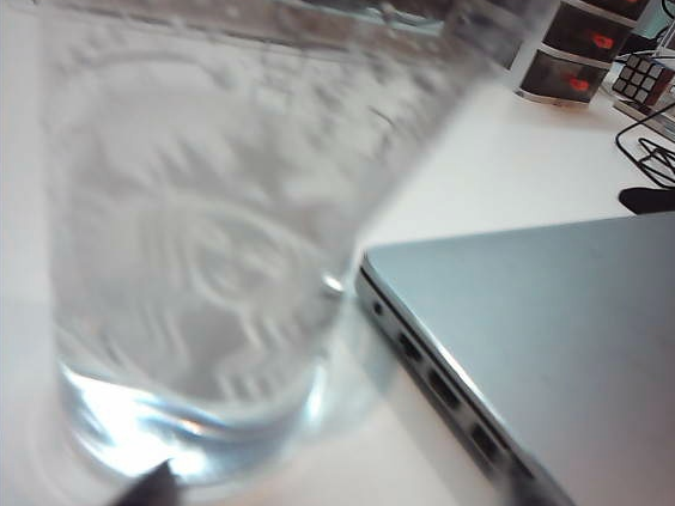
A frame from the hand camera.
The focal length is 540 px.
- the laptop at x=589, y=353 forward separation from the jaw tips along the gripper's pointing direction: 0.097 metres
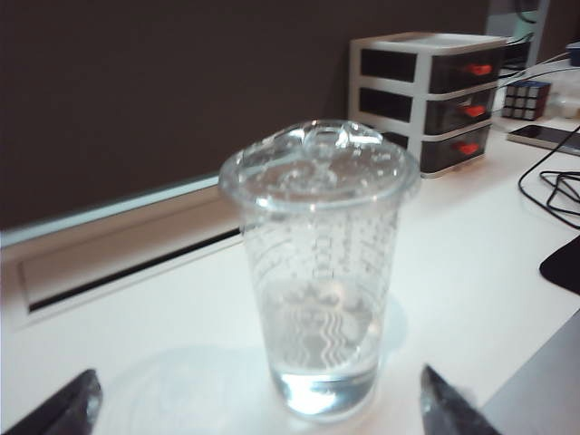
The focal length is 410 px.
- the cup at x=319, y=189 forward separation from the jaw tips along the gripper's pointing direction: 0.094 metres
